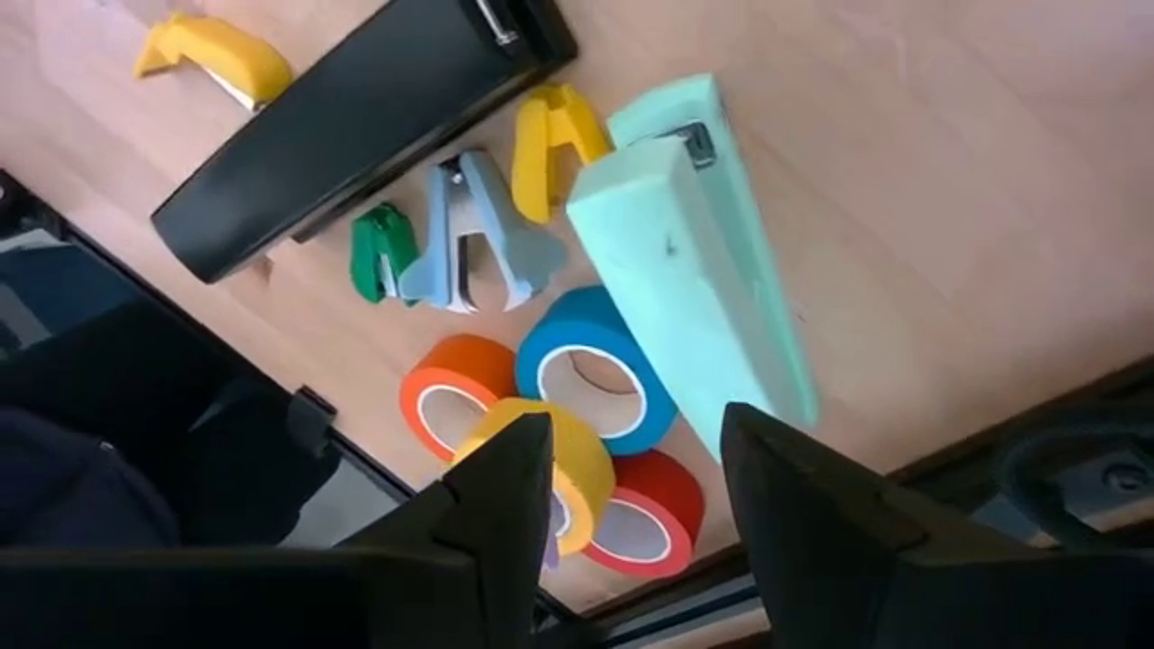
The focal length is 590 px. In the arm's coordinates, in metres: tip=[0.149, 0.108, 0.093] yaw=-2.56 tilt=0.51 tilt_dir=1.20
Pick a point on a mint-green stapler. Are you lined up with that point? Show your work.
Mint-green stapler: pixel (695, 244)
Where the gripper would land: (701, 300)
Offset right in the picture: about -0.003 m
Offset up in the picture: about 0.015 m
Picture right, in the arm's axes = (cos(yaw), sin(yaw)) = (cos(-2.56), sin(-2.56)) = (-0.836, -0.549)
Picture up, in the arm's axes = (-sin(yaw), cos(yaw)) = (0.549, -0.836)
Move = offset right * picture right + offset up * picture up = -0.003 * (-0.836, -0.549) + 0.015 * (0.549, -0.836) = (0.011, -0.011) m
Target = tip + move = (0.149, 0.108) + (0.011, -0.011) = (0.160, 0.097) m
Length of the move = sqrt(0.011^2 + (-0.011)^2) = 0.016 m
Lined up (within 0.02 m)? 0.016 < 0.02, so yes
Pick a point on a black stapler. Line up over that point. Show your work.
Black stapler: pixel (361, 125)
Where the gripper would land: (701, 300)
Offset right in the picture: about -0.098 m
Offset up in the picture: about 0.030 m
Picture right, in the arm's axes = (cos(yaw), sin(yaw)) = (cos(-2.56), sin(-2.56)) = (-0.836, -0.549)
Picture up, in the arm's axes = (-sin(yaw), cos(yaw)) = (0.549, -0.836)
Move = offset right * picture right + offset up * picture up = -0.098 * (-0.836, -0.549) + 0.030 * (0.549, -0.836) = (0.098, 0.029) m
Target = tip + move = (0.149, 0.108) + (0.098, 0.029) = (0.247, 0.137) m
Length of the move = sqrt(0.098^2 + 0.029^2) = 0.102 m
Lined up to begin with (within 0.02 m)? 0.102 >= 0.02, so no
